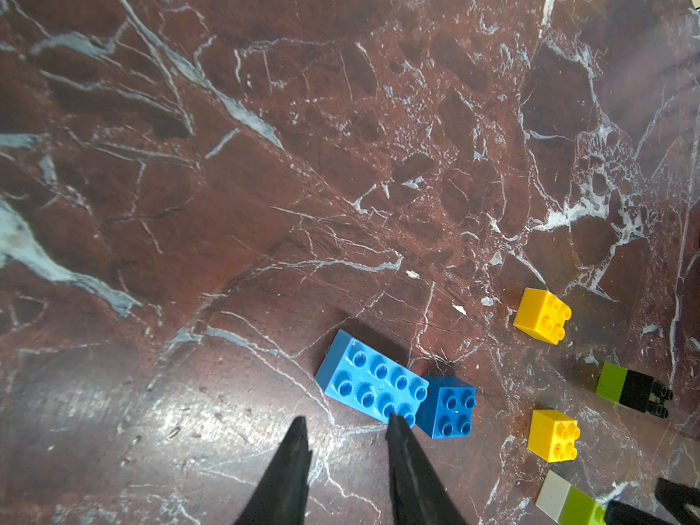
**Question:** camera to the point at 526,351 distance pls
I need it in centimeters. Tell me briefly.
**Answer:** The camera is separated from the point at 526,351 by 25.2 centimeters.

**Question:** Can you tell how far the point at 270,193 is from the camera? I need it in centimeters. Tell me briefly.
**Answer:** The estimated depth of the point at 270,193 from the camera is 15.8 centimeters.

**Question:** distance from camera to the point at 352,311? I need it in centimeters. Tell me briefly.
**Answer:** The z-distance from the camera to the point at 352,311 is 18.2 centimeters.

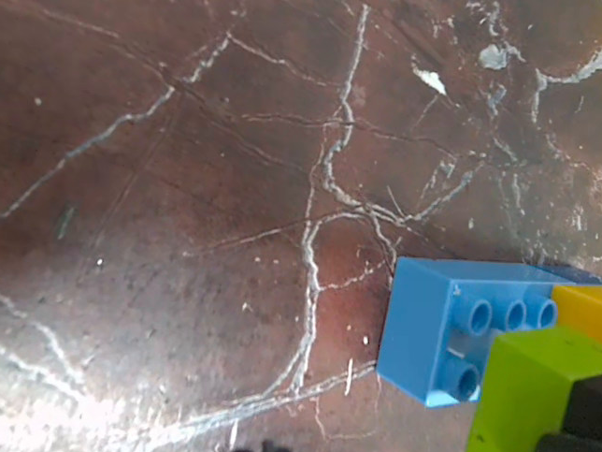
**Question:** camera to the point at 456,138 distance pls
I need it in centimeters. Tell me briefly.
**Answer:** The camera is separated from the point at 456,138 by 18.6 centimeters.

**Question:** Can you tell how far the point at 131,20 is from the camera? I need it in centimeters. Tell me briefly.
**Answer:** The estimated depth of the point at 131,20 from the camera is 11.6 centimeters.

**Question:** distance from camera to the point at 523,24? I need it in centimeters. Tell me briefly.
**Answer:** The z-distance from the camera to the point at 523,24 is 19.4 centimeters.

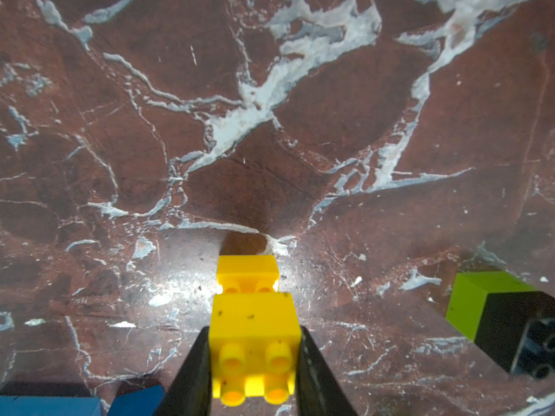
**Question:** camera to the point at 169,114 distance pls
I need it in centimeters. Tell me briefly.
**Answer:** The camera is separated from the point at 169,114 by 10.7 centimeters.

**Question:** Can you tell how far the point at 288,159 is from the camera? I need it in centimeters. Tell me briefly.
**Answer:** The estimated depth of the point at 288,159 from the camera is 12.2 centimeters.

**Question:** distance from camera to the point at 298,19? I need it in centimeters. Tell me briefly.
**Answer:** The z-distance from the camera to the point at 298,19 is 10.7 centimeters.

